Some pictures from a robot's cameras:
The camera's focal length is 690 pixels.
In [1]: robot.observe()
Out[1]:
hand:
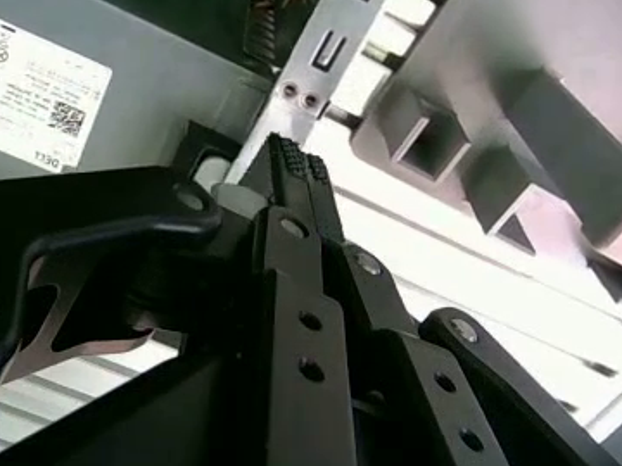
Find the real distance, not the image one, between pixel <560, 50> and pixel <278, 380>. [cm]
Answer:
33.5 cm
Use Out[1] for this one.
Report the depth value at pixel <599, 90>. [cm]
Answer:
37.9 cm
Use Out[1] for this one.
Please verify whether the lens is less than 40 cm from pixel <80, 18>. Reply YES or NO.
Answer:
YES
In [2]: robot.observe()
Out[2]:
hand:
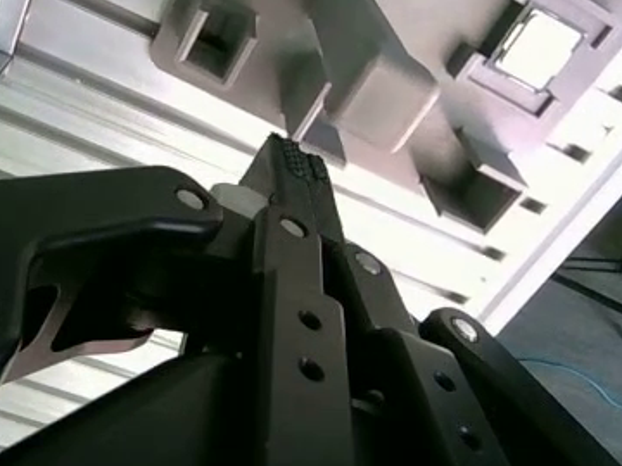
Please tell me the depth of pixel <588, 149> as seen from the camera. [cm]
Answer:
41.5 cm
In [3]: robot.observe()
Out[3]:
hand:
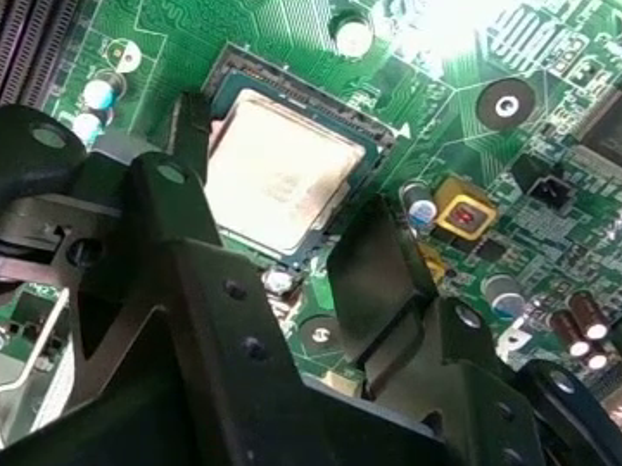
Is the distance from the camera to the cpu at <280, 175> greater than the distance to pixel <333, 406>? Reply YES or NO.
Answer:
YES
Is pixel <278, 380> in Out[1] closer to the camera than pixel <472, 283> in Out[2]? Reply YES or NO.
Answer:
YES
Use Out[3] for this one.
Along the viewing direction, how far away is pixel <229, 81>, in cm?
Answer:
14.1 cm
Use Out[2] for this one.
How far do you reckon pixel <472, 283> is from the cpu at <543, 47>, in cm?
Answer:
16.8 cm
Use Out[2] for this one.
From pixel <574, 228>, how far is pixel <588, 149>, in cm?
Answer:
5.6 cm
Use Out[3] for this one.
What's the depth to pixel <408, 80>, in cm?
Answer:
14.7 cm
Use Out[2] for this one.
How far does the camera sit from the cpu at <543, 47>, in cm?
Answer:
35.6 cm
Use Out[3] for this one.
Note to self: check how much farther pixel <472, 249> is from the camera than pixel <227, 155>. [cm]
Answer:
2.5 cm
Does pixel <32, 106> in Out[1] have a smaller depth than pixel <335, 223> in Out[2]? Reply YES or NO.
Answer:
NO
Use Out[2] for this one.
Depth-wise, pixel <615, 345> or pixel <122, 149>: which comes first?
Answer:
Pixel <122, 149>
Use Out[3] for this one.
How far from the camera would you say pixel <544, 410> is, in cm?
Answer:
12.3 cm
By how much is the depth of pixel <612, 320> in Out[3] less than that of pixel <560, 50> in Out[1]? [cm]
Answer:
17.7 cm
